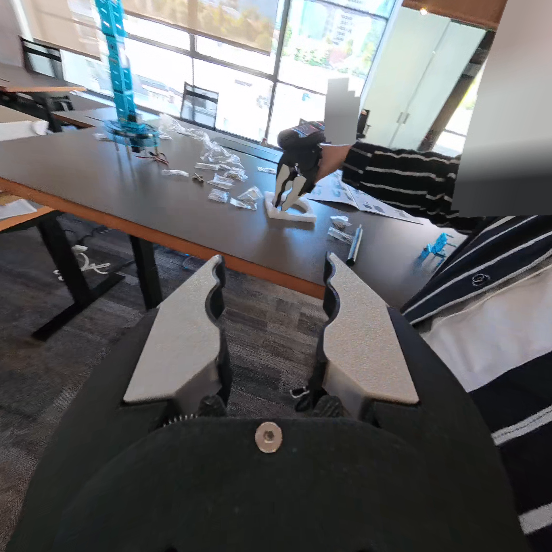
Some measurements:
The point at x=258, y=38 is how far from the camera? [m] No need to be exact. Answer: 3.0
Please report the distance between the lens and the carpet @ x=89, y=343. [m] No need to be exact. Answer: 1.3
Tell me how far into the scene the point at x=263, y=218 sits, measured from the camera. [m] No need to be exact. Answer: 0.5
Is the point at x=249, y=59 or the point at x=458, y=437 the nearer one? Answer: point at x=458, y=437
How far is the carpet @ x=89, y=343 away from the point at x=263, y=218? [m] No need to be exact. Answer: 1.3
